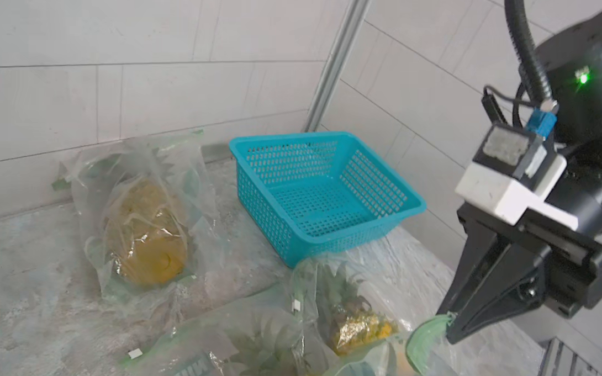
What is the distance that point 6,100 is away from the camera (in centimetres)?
46.2

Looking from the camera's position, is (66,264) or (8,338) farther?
(66,264)

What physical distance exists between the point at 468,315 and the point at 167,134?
0.56m

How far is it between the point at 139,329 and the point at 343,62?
698 millimetres

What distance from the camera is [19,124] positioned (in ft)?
1.59

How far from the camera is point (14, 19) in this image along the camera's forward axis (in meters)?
0.43

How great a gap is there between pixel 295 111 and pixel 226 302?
0.51 meters

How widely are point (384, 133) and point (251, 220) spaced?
1.324 feet

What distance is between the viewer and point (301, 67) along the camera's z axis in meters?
0.83

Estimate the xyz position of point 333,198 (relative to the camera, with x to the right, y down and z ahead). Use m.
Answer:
(0.071, 0.027, 0.832)

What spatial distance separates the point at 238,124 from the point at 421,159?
0.42m

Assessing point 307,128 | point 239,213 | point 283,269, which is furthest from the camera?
point 307,128

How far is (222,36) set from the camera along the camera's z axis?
0.64 metres

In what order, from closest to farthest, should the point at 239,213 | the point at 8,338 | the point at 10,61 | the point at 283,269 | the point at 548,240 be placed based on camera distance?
1. the point at 548,240
2. the point at 8,338
3. the point at 10,61
4. the point at 283,269
5. the point at 239,213

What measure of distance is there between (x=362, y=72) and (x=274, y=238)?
464 millimetres

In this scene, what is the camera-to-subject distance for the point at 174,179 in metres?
0.51

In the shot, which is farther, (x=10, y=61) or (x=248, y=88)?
(x=248, y=88)

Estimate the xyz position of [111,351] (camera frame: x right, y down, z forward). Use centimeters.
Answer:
(-22.5, 18.2, 42.1)

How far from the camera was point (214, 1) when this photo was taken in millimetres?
594

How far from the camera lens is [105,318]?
450 mm

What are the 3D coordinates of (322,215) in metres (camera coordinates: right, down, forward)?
(0.044, 0.057, 0.772)

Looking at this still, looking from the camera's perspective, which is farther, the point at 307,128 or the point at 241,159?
the point at 307,128

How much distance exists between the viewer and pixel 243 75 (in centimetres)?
72.5
